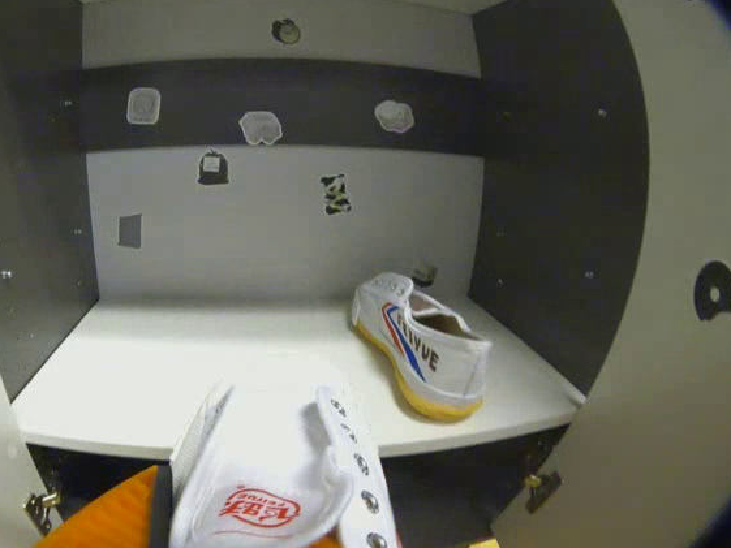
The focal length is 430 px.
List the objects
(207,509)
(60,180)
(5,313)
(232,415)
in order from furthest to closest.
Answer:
1. (60,180)
2. (5,313)
3. (232,415)
4. (207,509)

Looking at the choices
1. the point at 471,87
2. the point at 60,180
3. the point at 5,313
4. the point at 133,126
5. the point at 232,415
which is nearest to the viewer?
the point at 232,415

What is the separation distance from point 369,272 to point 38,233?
15.26 inches

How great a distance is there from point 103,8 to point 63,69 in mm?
126

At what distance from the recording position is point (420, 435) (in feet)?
0.953

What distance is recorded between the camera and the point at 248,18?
1.262 feet

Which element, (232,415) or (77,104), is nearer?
(232,415)

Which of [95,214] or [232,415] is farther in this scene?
[95,214]

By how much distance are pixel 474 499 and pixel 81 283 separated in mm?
563

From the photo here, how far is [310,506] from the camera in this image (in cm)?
11.0

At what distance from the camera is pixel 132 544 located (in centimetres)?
7.1

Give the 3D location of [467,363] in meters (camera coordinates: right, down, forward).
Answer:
(0.078, 0.070, 0.292)

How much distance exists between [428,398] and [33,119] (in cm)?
40.9

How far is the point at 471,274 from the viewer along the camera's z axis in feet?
1.888

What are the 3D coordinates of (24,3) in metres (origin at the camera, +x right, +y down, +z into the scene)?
(-0.243, -0.270, 0.187)

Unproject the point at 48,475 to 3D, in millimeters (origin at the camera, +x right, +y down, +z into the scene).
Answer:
(-238, 201, 232)

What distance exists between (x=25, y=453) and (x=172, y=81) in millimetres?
447

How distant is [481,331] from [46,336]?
46.2 cm

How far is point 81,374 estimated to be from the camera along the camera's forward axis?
0.285 metres

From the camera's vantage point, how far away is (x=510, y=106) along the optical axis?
1.441 ft

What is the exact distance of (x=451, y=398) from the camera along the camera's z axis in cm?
29.2

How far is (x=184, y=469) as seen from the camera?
0.406 ft

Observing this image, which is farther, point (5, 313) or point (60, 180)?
point (60, 180)
